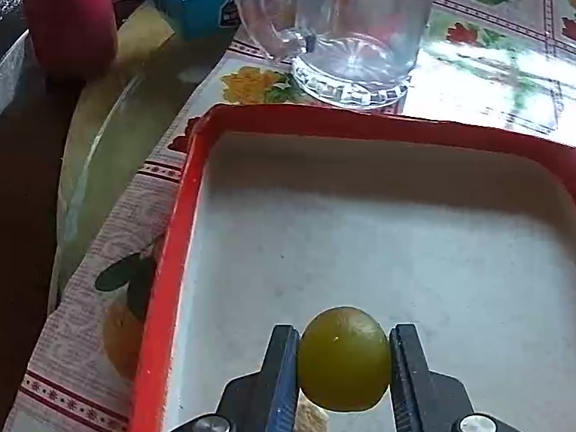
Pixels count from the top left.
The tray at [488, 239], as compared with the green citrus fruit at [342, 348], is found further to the right in the image.
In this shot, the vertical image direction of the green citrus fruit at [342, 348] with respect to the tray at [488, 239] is down.
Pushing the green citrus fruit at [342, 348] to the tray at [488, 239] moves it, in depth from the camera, farther
